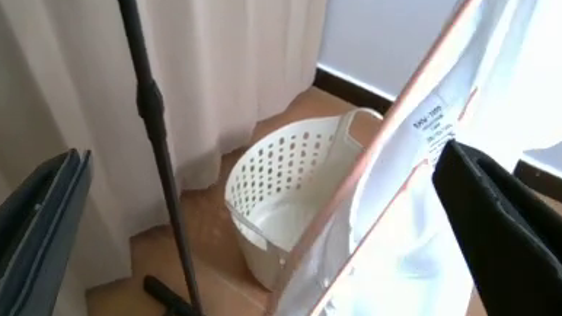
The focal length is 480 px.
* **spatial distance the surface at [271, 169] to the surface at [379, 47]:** 57.2 centimetres
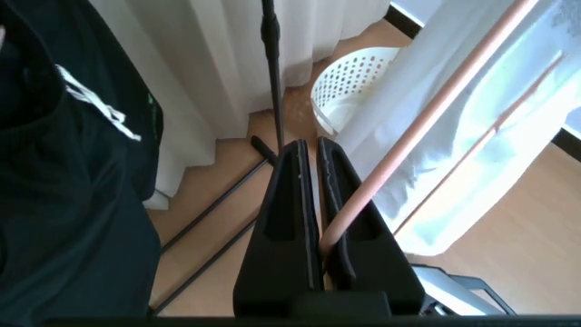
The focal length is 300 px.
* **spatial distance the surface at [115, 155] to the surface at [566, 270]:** 157.1 centimetres
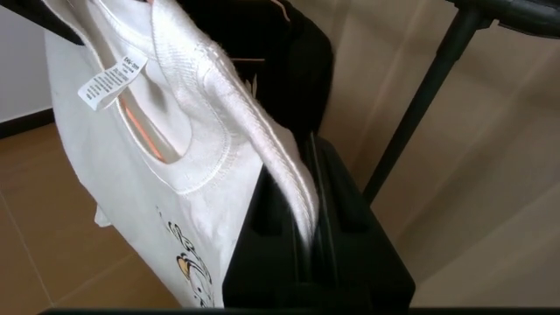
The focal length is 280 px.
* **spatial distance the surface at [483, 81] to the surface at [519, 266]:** 38.7 centimetres
